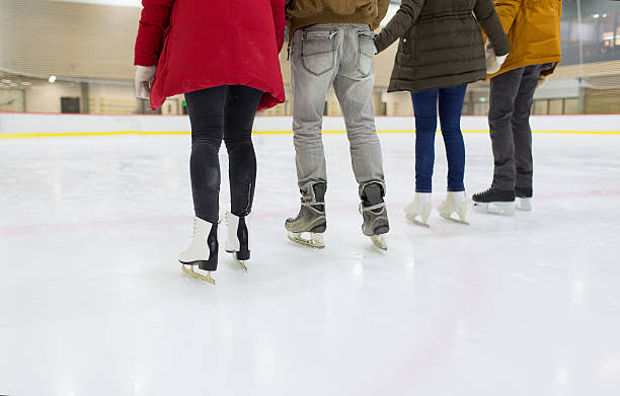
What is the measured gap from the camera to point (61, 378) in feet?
2.69

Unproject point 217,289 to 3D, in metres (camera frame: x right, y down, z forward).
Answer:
(-0.24, 0.24, 1.28)

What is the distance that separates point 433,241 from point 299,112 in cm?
67

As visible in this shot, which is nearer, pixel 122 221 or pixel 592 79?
pixel 122 221

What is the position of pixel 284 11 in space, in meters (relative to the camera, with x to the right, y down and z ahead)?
(-0.07, -0.54, 1.43)

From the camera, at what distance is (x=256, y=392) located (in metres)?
0.77

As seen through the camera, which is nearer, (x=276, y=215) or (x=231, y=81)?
(x=231, y=81)

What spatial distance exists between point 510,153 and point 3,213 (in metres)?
2.32

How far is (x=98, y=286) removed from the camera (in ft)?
4.28

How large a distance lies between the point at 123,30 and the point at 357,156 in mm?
13793

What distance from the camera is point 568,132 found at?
10.7 metres

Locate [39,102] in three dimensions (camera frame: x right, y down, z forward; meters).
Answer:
(-6.42, -2.26, 11.80)

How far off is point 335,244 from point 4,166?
3.77 meters

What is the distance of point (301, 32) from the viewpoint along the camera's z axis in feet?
5.18

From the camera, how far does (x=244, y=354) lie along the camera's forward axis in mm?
903

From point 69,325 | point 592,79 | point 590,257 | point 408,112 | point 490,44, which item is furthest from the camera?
point 408,112

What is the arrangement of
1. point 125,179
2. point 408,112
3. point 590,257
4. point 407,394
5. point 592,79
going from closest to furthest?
point 407,394, point 590,257, point 125,179, point 592,79, point 408,112

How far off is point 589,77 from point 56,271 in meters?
14.6

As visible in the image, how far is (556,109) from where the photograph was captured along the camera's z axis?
43.7 feet

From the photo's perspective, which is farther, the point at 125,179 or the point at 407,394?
the point at 125,179

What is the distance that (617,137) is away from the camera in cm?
935

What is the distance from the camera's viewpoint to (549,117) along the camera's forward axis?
11.2 meters

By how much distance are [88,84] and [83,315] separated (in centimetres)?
1411
